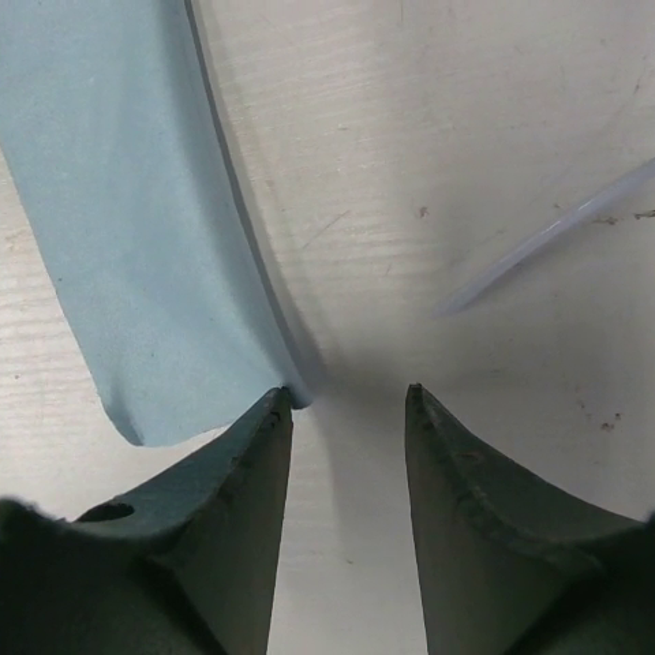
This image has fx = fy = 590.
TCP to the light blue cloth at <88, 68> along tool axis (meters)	0.075
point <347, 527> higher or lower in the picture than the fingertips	lower
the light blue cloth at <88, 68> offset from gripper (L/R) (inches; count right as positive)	-2.8
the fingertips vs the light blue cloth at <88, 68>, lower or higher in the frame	lower
